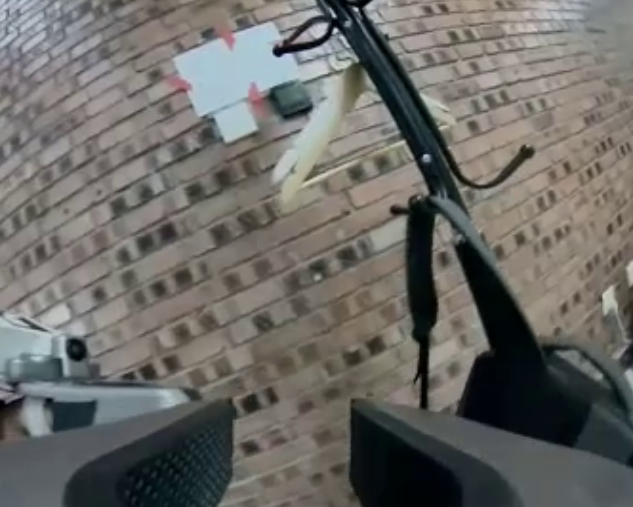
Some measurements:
Q: Need depth of the rack located at (x=374, y=67) from the camera. (in centimeters)
A: approximately 39.0 centimetres
Q: Now find how far the spot at pixel (x=311, y=363) is from the rack located at (x=374, y=67). (in centimeters)
A: approximately 63.8 centimetres
Q: What's the as-the-crow-flies distance from the spot at pixel (x=262, y=29) to the spot at pixel (x=281, y=492), in centimeters?
A: approximately 131.8 centimetres
Q: Camera-to-spot at pixel (x=239, y=410) range, in centimeters?
A: approximately 66.4 centimetres
Q: Give me the depth of the spot at pixel (x=262, y=29). (in centimeters)
A: approximately 68.6 centimetres
Q: How much distance lies between the spot at pixel (x=283, y=119) and the spot at pixel (x=336, y=506), point to point, in centimeters?
A: approximately 111.2 centimetres
Q: The spot at pixel (x=336, y=506) — depth, in centimeters?
A: approximately 69.8 centimetres
